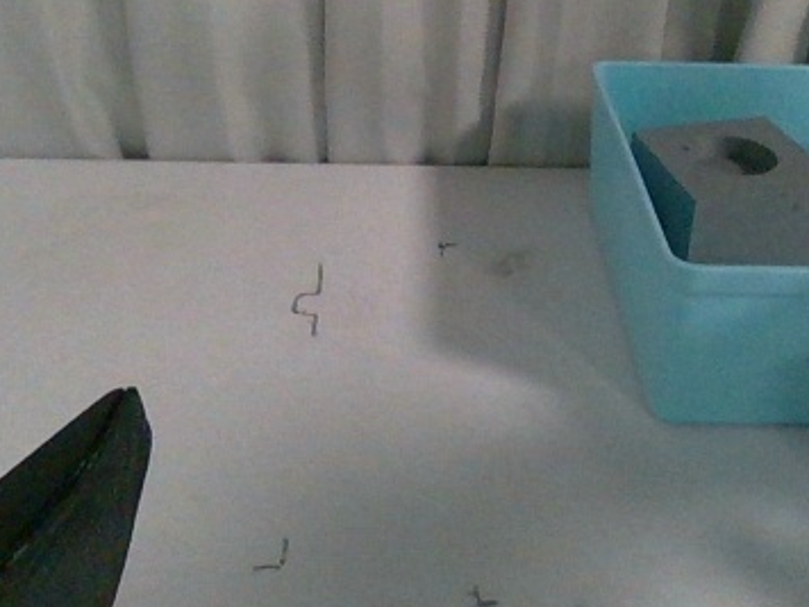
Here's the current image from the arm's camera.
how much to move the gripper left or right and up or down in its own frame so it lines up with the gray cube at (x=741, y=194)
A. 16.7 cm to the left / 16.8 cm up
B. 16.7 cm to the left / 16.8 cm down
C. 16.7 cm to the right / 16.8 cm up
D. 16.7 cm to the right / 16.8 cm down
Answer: D.
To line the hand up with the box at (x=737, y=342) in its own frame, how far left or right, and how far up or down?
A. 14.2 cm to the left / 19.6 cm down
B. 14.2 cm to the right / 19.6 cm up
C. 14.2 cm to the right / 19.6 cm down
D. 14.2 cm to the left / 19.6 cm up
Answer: C.
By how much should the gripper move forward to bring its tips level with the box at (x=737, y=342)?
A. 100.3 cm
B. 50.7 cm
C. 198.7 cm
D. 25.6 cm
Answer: D.
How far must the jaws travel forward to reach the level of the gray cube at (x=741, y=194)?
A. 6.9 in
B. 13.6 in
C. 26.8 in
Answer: B.
